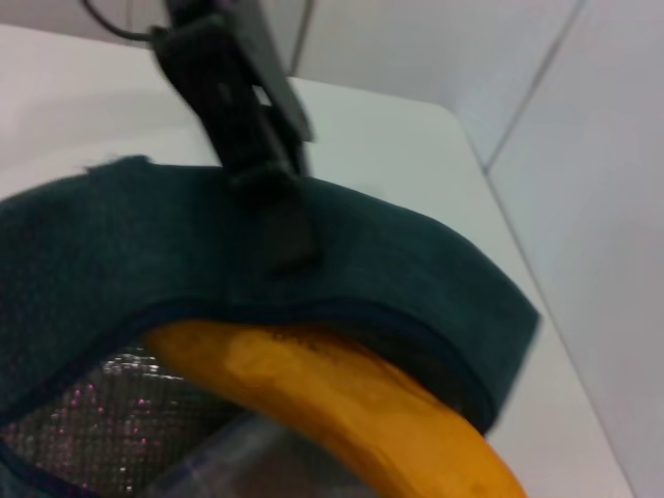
<question>At what distance from the camera does the spot at pixel (x=647, y=280) appear (inches)?</question>
<answer>around 17.0 inches</answer>
<question>What is the distance between the camera and the spot at pixel (x=166, y=141) (inches)?</question>
<answer>around 22.7 inches</answer>
<question>What distance is the spot at pixel (x=606, y=101) from the camera at (inches)?</question>
<answer>around 18.4 inches</answer>
<question>When you look at this photo, can you tell me which of the two, the spot at pixel (x=638, y=46) or the spot at pixel (x=100, y=110), is positioned farther away from the camera that took it?</question>
<answer>the spot at pixel (x=100, y=110)</answer>
<question>What distance separates the spot at pixel (x=638, y=46) from the spot at pixel (x=647, y=280) (inches)?</question>
<answer>around 6.4 inches</answer>
<question>Can you estimate how far the spot at pixel (x=606, y=101) is from the spot at pixel (x=596, y=340) (inches)?</question>
<answer>around 7.0 inches</answer>
<question>In this photo, does the spot at pixel (x=596, y=340) lie less than 30 inches from the point the shot was taken from? Write 1 for yes and 0 for no.</question>
<answer>1</answer>
<question>From where this photo was taken, how far away is the spot at pixel (x=614, y=371) (inches)?</question>
<answer>around 18.1 inches</answer>
